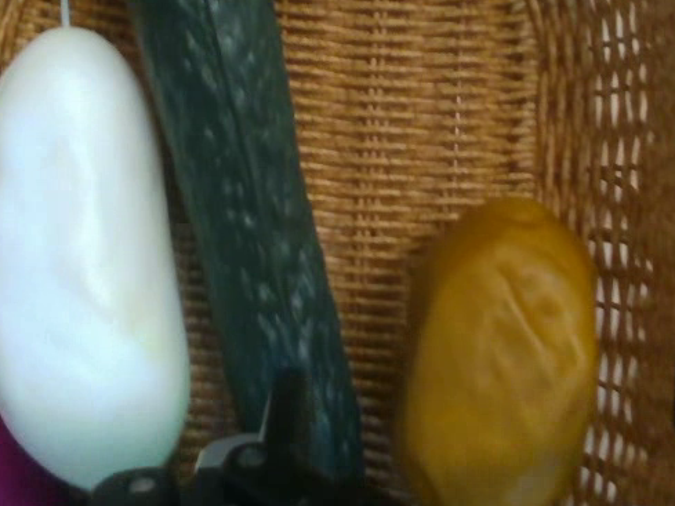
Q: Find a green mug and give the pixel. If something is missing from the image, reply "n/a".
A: n/a
Q: Give the pixel coordinates of the cucumber. If something is missing from the image, reply "n/a".
A: column 246, row 217
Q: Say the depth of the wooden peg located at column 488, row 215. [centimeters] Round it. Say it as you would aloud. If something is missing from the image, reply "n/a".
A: n/a
Q: How far does the camera sit from pixel column 83, row 290? [centimeters] Round it. Say it as you would aloud.
A: Twenty-two centimetres
Q: Which is closer to the camera if you compare the yellow-orange vegetable located at column 501, row 349 and pixel column 508, row 162? If something is missing from the image, reply "n/a".
A: The yellow-orange vegetable located at column 501, row 349
